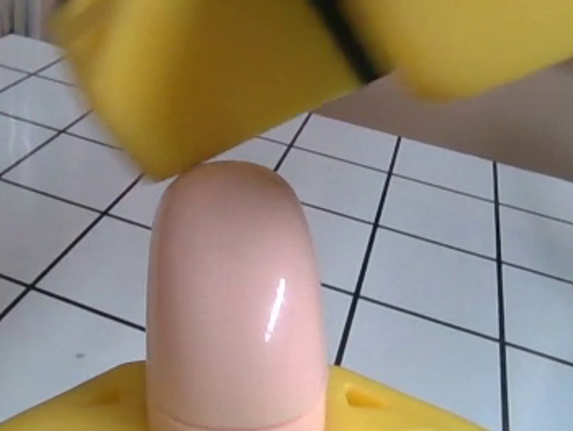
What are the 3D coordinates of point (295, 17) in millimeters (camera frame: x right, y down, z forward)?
(1, -31, 99)

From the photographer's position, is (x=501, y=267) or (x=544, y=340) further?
(x=501, y=267)

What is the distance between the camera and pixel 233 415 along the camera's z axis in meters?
0.066

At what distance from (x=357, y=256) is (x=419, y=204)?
0.115 meters

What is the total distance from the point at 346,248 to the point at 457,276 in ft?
0.282

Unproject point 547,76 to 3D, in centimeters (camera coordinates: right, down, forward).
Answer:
(27.7, -15.0, 71.5)

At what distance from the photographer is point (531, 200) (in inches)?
25.35

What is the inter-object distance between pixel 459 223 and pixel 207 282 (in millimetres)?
539

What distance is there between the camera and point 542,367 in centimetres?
44.6

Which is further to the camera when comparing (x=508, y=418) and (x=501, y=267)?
(x=501, y=267)

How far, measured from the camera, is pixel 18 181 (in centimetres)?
50.9

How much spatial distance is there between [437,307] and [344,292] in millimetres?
67

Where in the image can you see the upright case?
(234, 315)

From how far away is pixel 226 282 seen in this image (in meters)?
0.067

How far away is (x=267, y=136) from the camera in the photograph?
657 millimetres

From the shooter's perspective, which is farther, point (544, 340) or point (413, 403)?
point (544, 340)

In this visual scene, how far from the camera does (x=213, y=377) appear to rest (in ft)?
0.215

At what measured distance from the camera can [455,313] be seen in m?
0.476
